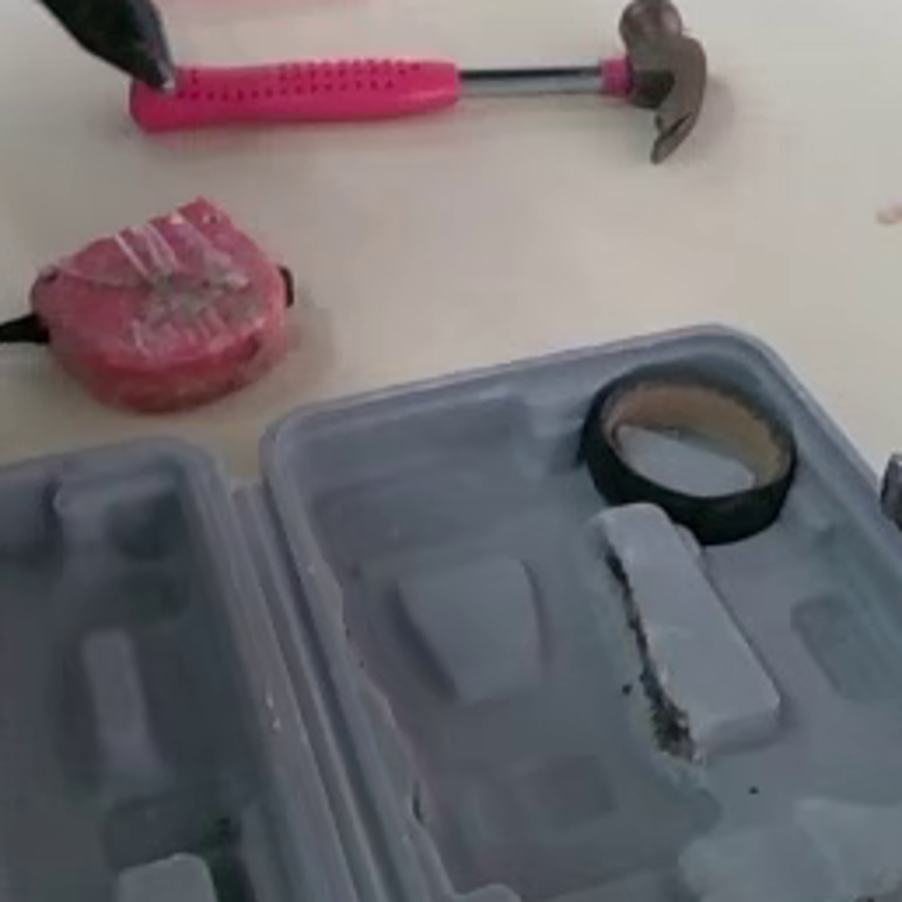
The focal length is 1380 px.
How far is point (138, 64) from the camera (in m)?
0.353
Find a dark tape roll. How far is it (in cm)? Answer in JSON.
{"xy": [655, 400], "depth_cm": 30.0}
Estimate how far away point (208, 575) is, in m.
0.267
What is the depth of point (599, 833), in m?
0.229
